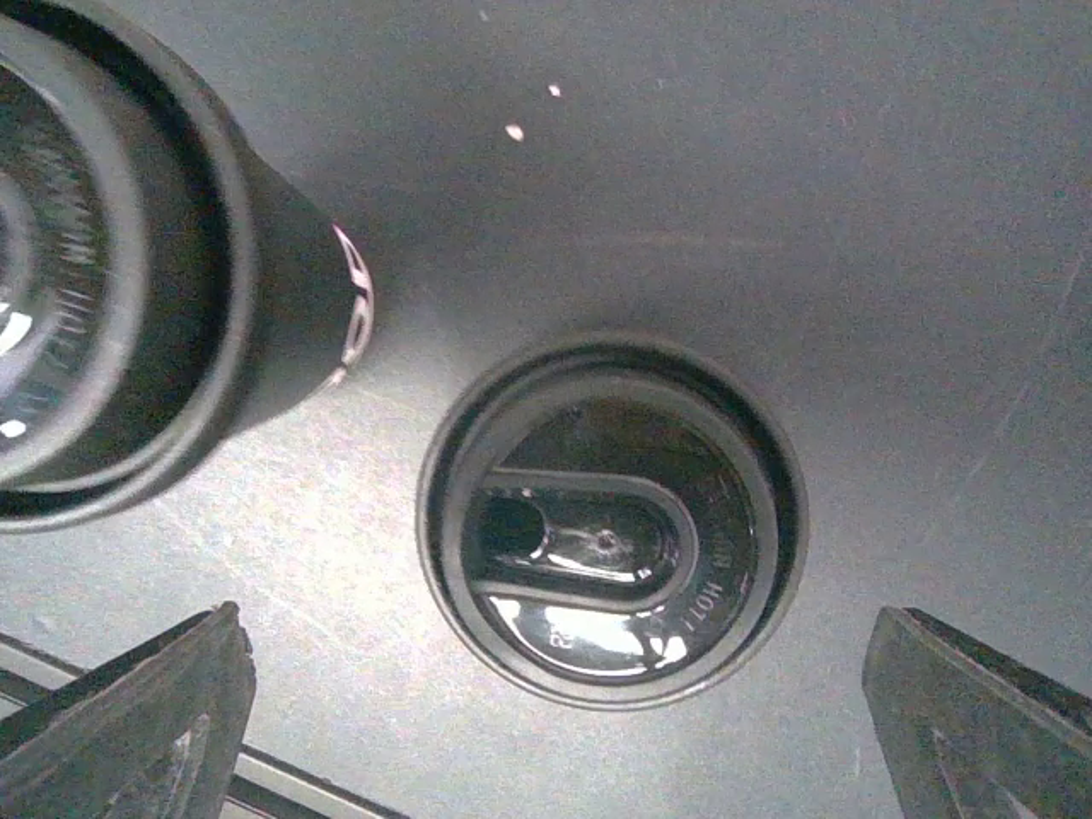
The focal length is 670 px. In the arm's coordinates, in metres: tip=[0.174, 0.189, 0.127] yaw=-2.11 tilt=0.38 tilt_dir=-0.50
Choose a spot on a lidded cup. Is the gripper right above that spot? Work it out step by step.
Lidded cup: at (609, 522)
Spot straight below the gripper: (561, 549)
Gap right in the image: about 0.010 m
Gap up in the image: about 0.006 m
Image right, in the arm's axes = (cos(yaw), sin(yaw)) = (cos(-2.11), sin(-2.11)) = (-0.513, -0.858)
Image up, in the arm's axes = (-sin(yaw), cos(yaw)) = (0.858, -0.513)
Move = gap right * image right + gap up * image up = 0.010 * (-0.513, -0.858) + 0.006 * (0.858, -0.513) = (0.000, -0.012) m
Goal = tip + move = (0.174, 0.189) + (0.000, -0.012) = (0.174, 0.177) m
Distance to move = sqrt(0.000^2 + (-0.012)^2) = 0.012 m
Lined up (within 0.02 m)? 0.012 < 0.02, so yes
